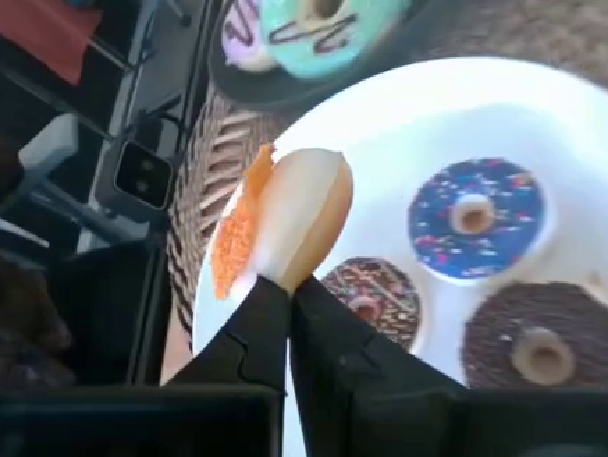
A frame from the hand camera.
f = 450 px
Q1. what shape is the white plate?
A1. Round.

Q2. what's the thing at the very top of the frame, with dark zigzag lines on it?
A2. A teal frosted donut.

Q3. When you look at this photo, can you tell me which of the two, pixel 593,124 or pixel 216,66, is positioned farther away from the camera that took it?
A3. Pixel 216,66

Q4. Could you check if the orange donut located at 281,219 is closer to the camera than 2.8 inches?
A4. Nope

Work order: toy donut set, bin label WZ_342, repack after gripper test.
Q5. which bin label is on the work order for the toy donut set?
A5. The bin label is WZ_342.

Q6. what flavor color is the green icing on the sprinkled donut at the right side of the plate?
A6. It's blue icing, not green.

